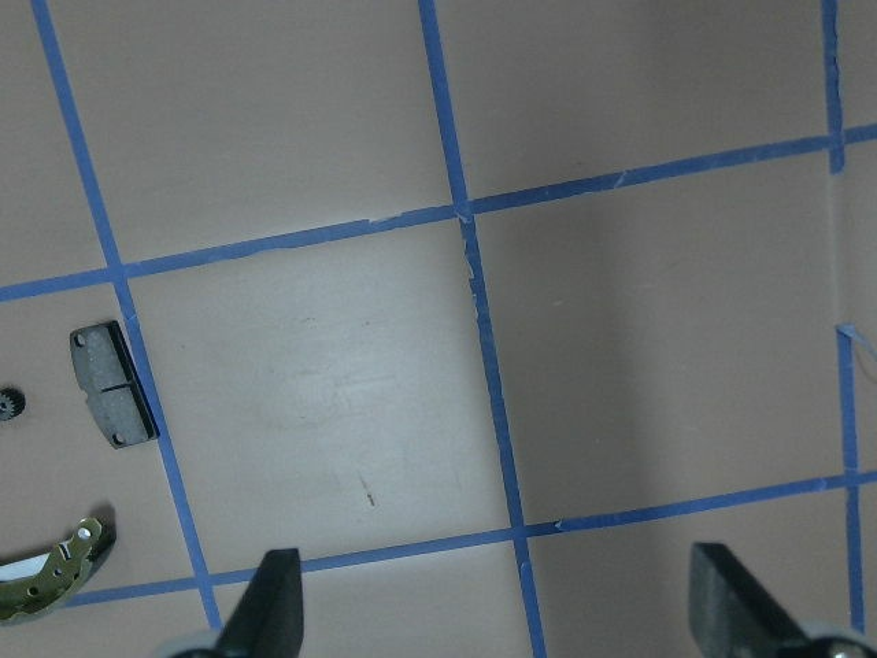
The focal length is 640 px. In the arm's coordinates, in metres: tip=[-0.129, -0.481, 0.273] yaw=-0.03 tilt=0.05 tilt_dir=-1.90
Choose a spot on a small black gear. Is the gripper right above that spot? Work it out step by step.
Small black gear: at (10, 396)
Spot straight below the gripper: (469, 346)
Error right in the image ≈ -0.327 m
Error up in the image ≈ -0.029 m
Image right, in the arm's axes = (cos(yaw), sin(yaw)) = (cos(-0.03), sin(-0.03)) = (1.000, -0.030)
Image up, in the arm's axes = (-sin(yaw), cos(yaw)) = (0.030, 1.000)
Move = error right × image right + error up × image up = -0.327 × (1.000, -0.030) + (-0.029) × (0.030, 1.000) = (-0.328, -0.019) m
Goal = tip + move = (-0.129, -0.481) + (-0.328, -0.019) = (-0.457, -0.500) m
Distance to move = √((-0.328)² + (-0.019)²) = 0.329 m
Lined up (within 0.02 m)? 0.329 ≥ 0.02, so no
